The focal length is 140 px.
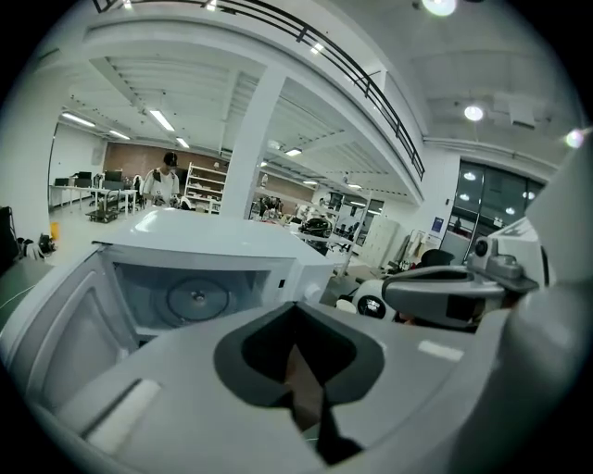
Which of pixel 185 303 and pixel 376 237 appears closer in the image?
pixel 185 303

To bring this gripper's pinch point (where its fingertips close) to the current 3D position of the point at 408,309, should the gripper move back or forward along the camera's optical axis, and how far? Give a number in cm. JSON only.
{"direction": "back", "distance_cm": 2.2}

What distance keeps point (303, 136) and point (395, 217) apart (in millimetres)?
4128

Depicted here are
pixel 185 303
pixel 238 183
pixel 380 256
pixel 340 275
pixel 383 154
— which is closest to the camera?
pixel 185 303

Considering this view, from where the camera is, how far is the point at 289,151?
2.73m

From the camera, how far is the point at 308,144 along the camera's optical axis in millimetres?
2763

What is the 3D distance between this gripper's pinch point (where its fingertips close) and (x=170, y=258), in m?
0.18

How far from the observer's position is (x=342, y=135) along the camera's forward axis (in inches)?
78.07

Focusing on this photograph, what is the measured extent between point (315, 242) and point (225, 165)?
4333mm

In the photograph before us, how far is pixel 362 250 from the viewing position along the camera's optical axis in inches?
194.58

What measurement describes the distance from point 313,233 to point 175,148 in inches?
212.31

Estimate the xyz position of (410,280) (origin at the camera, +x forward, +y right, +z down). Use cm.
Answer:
(9.4, 9.7, 3.6)

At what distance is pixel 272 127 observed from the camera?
236.8 cm

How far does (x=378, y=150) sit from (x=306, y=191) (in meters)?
3.25

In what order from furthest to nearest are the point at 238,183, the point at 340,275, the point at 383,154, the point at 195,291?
the point at 340,275 > the point at 383,154 > the point at 238,183 > the point at 195,291

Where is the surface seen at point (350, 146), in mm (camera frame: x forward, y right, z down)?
(2398, 1126, -1826)

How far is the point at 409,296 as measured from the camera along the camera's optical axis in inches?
3.43

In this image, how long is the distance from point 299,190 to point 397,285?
16.304 feet

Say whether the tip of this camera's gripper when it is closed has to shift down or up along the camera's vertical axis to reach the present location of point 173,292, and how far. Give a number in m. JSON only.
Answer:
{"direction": "down", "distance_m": 0.089}

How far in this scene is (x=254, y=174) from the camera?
1156mm

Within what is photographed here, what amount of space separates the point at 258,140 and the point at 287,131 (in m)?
2.00

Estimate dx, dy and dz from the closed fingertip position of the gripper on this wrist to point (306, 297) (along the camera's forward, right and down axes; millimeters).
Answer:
(169, 17, 72)

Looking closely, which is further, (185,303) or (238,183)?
(238,183)

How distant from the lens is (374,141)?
163.5cm

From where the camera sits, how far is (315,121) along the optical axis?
74.74 inches

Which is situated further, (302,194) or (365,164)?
(302,194)

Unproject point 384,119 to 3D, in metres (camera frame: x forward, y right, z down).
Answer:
(1.460, 1.318, -1.721)
